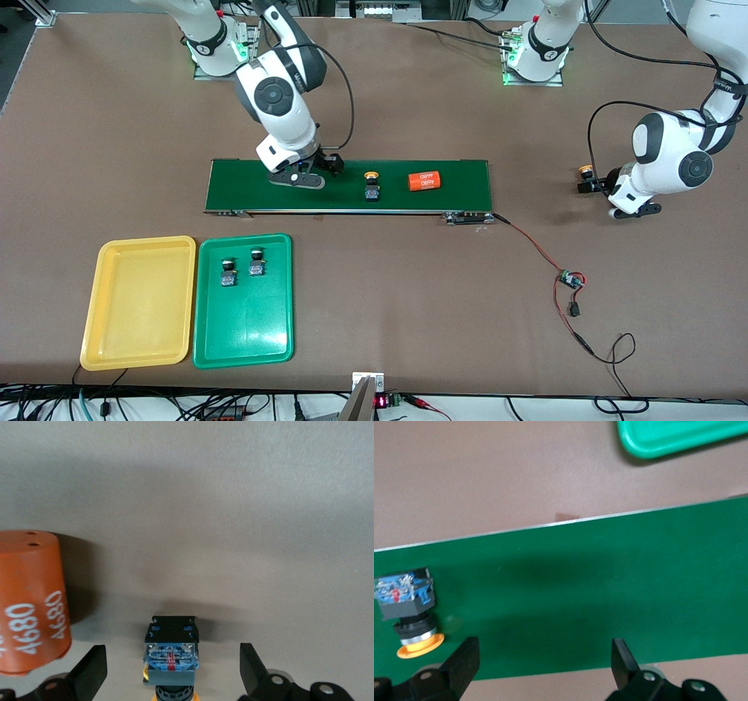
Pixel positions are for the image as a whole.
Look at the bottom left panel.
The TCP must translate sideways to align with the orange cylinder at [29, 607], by 7.9 cm left.
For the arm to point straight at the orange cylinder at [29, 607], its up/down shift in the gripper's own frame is 4.1 cm up.
